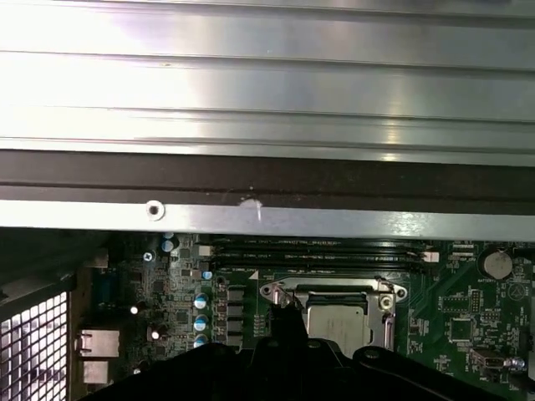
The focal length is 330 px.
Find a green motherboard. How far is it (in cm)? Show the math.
Pixel: (185, 291)
Endpoints: (93, 302), (529, 322)
Size in the image = sqrt((529 - 93)^2 + (322 - 302)^2) = 436 px
Real size ≈ 30.3 cm
Distance = focal length * real size / size in the image = 330 * 30.3 / 436 = 22.9 cm
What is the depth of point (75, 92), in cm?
25.0
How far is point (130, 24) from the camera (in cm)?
24.7
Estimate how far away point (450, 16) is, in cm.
24.8
